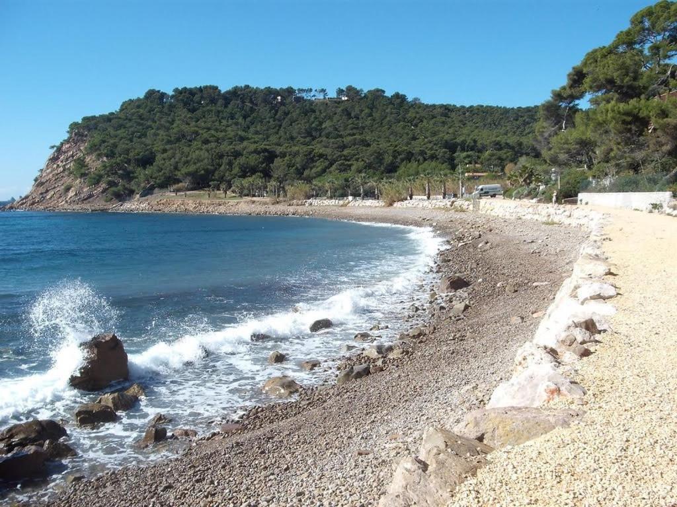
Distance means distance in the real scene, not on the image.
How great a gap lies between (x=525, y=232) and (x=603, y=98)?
44.4 ft

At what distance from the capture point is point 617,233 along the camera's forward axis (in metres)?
18.1

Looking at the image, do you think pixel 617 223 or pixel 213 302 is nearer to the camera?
pixel 213 302

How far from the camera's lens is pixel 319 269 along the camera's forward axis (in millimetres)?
24156

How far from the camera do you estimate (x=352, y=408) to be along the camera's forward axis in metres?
7.70

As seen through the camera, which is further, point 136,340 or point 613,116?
point 613,116

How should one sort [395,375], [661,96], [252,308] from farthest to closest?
1. [661,96]
2. [252,308]
3. [395,375]

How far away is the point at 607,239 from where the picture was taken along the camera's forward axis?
655 inches

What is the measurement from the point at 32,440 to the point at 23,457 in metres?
0.63

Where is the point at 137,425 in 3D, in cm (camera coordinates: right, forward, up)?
(-298, 787, -255)

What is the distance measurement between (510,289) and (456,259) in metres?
8.64

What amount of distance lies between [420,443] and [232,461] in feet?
7.50

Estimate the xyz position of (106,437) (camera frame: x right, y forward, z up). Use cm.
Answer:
(-328, 750, -260)

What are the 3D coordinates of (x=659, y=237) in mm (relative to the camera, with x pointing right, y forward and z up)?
(9674, 16031, 468)

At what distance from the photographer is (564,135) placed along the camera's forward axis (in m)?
44.6

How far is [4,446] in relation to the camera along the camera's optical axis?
7.01m

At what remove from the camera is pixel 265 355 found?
36.7 feet

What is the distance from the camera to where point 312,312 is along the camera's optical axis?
576 inches

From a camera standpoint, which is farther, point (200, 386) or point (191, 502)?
point (200, 386)

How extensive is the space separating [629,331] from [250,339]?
8024 mm

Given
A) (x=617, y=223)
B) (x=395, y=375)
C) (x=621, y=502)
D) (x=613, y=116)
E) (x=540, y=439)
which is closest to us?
(x=621, y=502)

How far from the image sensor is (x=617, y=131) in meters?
30.0

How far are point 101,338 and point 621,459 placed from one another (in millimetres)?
8954
